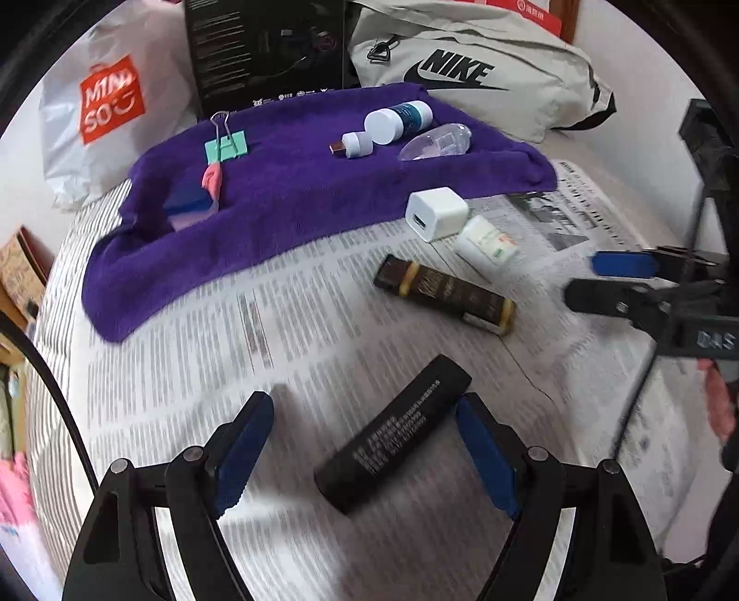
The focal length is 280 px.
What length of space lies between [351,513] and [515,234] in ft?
0.672

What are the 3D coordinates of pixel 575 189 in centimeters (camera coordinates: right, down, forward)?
(23.5, -14.7, 22.6)

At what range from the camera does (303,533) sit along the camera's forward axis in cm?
8.9

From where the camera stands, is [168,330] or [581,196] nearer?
[168,330]

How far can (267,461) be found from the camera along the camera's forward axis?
0.348ft

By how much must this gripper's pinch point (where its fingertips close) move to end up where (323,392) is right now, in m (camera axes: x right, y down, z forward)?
(-0.018, -0.003, -0.007)

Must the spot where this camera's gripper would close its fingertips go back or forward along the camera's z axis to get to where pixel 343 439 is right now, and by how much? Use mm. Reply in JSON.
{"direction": "back", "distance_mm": 18}

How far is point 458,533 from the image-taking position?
0.286 ft

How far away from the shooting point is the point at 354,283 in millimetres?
156

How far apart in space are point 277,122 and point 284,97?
0.110m

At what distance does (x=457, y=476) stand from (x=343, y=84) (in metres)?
0.482

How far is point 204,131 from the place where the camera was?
219mm

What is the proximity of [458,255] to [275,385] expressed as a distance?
0.430 ft

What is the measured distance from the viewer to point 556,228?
19.2 centimetres

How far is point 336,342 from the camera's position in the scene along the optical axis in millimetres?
137

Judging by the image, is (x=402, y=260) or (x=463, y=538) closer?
(x=463, y=538)

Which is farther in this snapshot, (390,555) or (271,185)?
(271,185)

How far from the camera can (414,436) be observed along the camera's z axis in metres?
0.104

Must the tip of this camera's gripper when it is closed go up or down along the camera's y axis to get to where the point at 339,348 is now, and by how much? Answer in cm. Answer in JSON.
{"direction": "up", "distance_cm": 2.2}

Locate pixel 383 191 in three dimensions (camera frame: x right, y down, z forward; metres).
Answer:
(0.011, -0.080, 0.161)

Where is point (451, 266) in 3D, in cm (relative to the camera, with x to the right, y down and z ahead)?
(5.3, -3.4, 16.5)

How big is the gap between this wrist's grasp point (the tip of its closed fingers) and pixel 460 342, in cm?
5.5

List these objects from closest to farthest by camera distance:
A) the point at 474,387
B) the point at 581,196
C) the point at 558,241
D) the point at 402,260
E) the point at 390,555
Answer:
the point at 390,555
the point at 474,387
the point at 402,260
the point at 558,241
the point at 581,196

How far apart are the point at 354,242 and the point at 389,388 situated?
0.093 meters

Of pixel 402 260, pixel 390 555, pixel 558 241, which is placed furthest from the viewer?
pixel 558 241

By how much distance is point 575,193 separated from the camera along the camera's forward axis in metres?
0.223
